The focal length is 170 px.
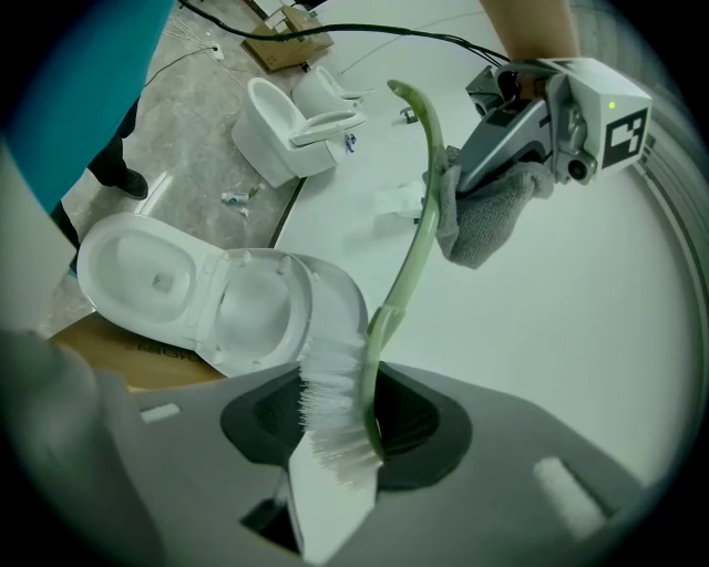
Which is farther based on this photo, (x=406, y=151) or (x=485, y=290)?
(x=406, y=151)

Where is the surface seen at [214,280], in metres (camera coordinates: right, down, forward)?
(-0.450, 0.011, 0.474)

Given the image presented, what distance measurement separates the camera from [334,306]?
1.290 ft

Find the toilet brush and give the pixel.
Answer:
(420, 240)

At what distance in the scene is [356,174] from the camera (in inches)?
40.34

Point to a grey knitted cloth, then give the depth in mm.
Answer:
(482,223), 94 mm

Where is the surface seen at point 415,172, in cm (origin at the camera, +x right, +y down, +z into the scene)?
(38.1, -59.0, 80.0)

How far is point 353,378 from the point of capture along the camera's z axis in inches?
3.41

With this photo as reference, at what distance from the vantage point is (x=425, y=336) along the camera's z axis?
481 mm

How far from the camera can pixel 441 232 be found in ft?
0.357

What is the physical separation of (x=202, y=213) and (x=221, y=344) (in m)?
0.808

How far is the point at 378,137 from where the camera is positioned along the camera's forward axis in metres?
1.127

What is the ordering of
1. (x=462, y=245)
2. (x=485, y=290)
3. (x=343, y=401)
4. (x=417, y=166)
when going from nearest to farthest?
1. (x=343, y=401)
2. (x=462, y=245)
3. (x=485, y=290)
4. (x=417, y=166)

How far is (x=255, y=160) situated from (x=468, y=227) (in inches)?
52.84

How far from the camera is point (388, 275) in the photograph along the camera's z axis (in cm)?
65.6

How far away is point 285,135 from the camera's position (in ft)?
2.618

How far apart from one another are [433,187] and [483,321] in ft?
1.652

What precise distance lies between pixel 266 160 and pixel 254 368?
121.5 centimetres

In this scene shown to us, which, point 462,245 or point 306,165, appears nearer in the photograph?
point 462,245
